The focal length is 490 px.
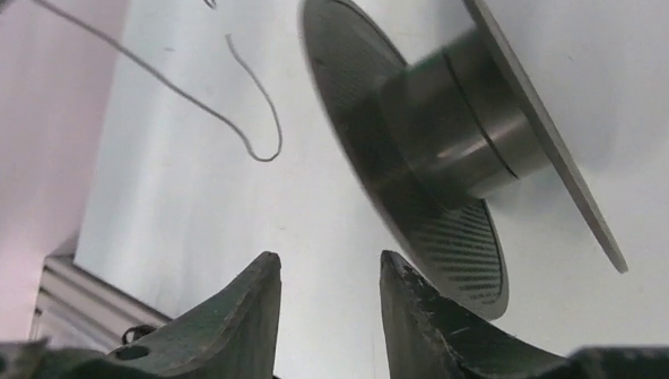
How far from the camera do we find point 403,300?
0.338 feet

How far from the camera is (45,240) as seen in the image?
0.629 m

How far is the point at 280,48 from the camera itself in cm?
45.9

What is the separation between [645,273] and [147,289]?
0.460m

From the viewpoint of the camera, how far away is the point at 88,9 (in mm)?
612

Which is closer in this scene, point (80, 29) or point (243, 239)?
point (243, 239)

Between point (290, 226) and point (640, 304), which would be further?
point (290, 226)

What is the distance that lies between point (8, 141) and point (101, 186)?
115 mm

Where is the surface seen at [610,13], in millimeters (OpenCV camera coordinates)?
(179, -114, 317)

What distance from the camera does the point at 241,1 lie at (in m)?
0.491

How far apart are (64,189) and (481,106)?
598 mm

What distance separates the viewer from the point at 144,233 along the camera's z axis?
1.758 ft

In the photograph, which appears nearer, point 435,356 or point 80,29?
point 435,356

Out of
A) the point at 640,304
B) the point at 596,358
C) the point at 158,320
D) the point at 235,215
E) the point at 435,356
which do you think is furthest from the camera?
the point at 158,320

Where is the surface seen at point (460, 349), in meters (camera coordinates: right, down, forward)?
(0.020, 0.025, 0.076)

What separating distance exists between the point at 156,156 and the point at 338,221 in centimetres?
24.5

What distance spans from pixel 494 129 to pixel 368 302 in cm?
21.5

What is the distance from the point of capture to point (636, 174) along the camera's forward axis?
0.300m

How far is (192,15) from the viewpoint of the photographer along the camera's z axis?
527 millimetres

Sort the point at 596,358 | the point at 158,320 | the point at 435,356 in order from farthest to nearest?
the point at 158,320 > the point at 435,356 > the point at 596,358

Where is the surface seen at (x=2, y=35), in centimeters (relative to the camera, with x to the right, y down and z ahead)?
(-36.8, -17.0, 53.8)

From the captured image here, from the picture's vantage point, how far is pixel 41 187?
60.9 cm

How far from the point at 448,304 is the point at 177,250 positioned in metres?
0.448
